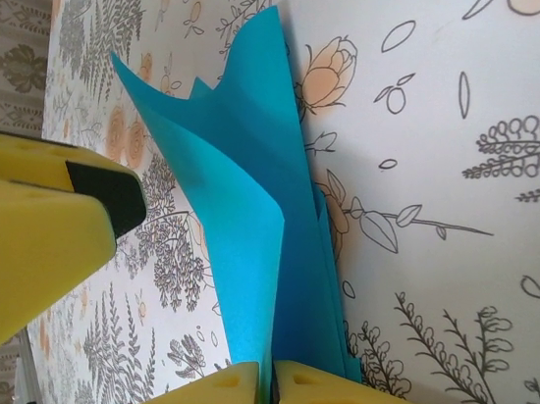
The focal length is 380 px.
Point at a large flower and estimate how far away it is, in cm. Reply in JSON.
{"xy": [331, 70], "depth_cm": 9.7}
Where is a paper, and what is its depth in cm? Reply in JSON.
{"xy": [231, 143], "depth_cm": 12.1}
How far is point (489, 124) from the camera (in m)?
0.07
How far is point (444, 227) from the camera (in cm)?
7.2
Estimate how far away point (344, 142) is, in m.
0.09
